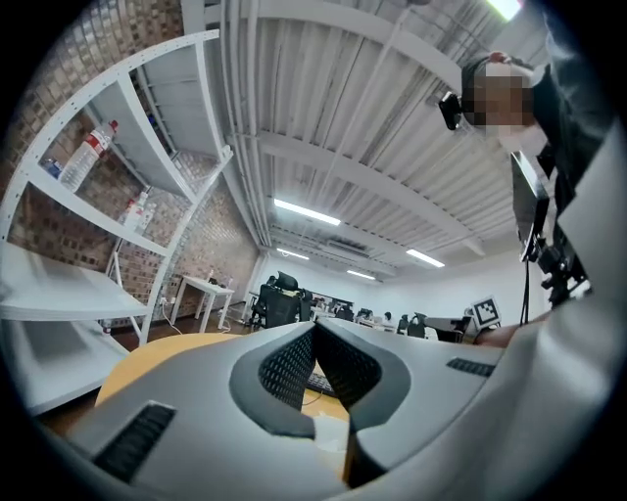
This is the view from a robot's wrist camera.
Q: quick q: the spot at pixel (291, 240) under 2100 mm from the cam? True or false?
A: false
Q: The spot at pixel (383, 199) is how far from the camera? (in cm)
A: 230.8 cm
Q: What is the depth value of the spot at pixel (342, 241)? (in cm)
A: 416.5 cm
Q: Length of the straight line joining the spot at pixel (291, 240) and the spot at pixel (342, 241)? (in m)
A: 1.503 m
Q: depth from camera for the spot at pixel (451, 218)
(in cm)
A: 203.1 cm
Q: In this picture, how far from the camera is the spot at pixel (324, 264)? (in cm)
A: 455.2 cm
